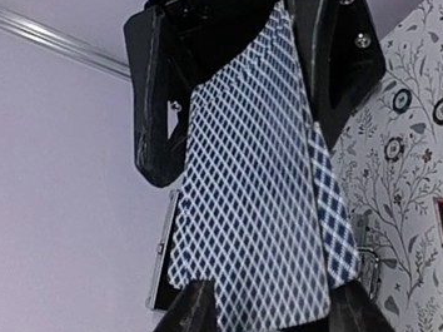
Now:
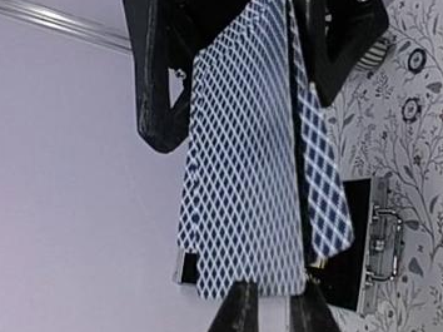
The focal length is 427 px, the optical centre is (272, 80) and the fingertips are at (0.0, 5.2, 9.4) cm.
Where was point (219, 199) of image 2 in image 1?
[214, 237]
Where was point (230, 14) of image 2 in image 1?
[231, 52]
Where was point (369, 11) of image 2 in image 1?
[368, 58]
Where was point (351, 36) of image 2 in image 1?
[350, 82]
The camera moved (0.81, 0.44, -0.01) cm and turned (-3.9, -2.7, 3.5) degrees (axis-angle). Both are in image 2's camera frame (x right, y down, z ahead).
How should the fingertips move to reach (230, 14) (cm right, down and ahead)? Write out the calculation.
Same point in image 1: (231, 52)
Lens distortion: small
Without the rotation = (231, 52) rotated by (3.9, 2.7, -3.5) degrees = (248, 25)
Disparity in x = 248 - 230 = 18 px
Pixels from centre = 248 - 272 = -24 px
Depth = (focal length · move right - pixels from centre · move ahead) / disparity = (427 · 0.81 - (-24) · (-0.01)) / 18 = (345.87 - 0.24) / 18 = 345.63 / 18 = 19.2 cm
Right of the camera = (x - centre x) · depth / focal length = (230 - 272) · 19.2 / 427 = -1.9 cm
Down from the camera = (y - centre y) · depth / focal length = (14 - 80) · 19.2 / 427 = -3.0 cm
Offset = (right, down, depth) - fingertips = (-1.9, -3.0, 19.2) - (0.0, 5.2, 9.4) = (-1.9, -8.2, 9.8) cm
Between the fingers? no
